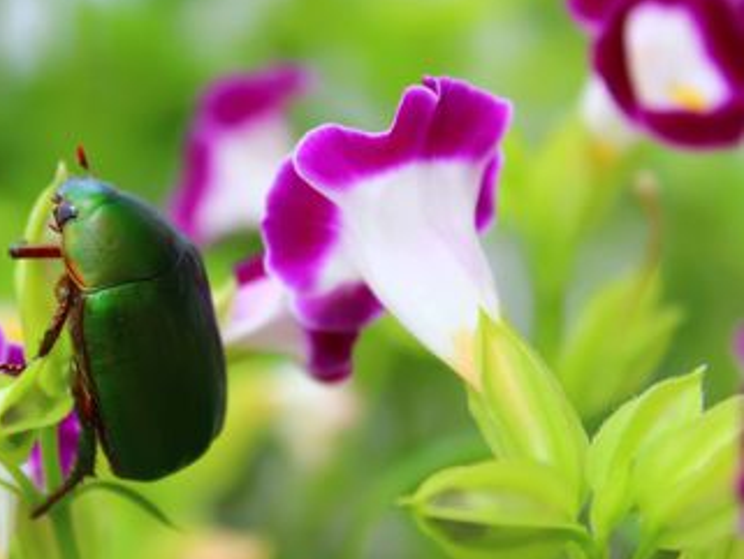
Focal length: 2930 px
What distance is the shiny green shell from the camera at?
A: 22.6 cm
B: 49.0 cm
A: 22.6 cm
What distance is the green flower bud at pixel (499, 513) from the camera at?
A: 21.9 cm
B: 33.3 cm
A: 21.9 cm
What distance is the purple flower at pixel (392, 223) from the camera at?
A: 25.1 cm
B: 37.1 cm
A: 25.1 cm
What distance is the point at (367, 207) from the camera at?
A: 53.5 cm
B: 25.1 cm
B: 25.1 cm
What distance is the point at (207, 209) from the camera at?
A: 155.6 cm
B: 33.2 cm
C: 55.6 cm
D: 93.0 cm
B: 33.2 cm
